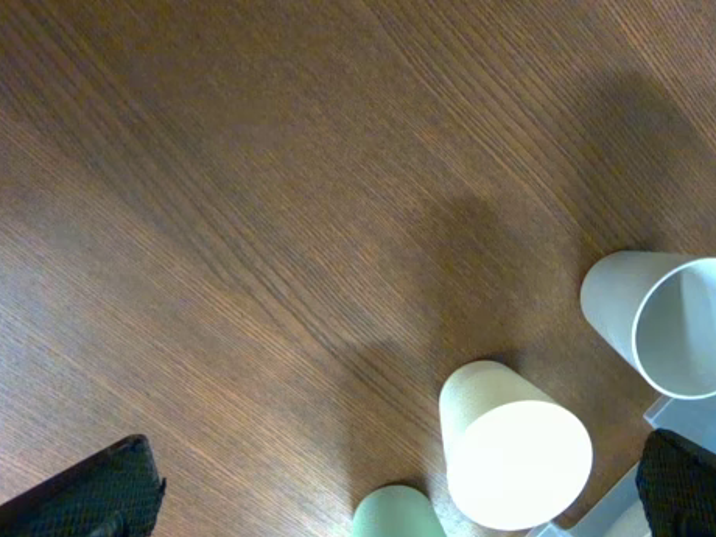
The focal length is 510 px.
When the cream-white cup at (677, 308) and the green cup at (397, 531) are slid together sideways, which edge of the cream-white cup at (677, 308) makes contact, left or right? Left
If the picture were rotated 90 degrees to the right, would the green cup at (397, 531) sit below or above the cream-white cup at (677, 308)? Above
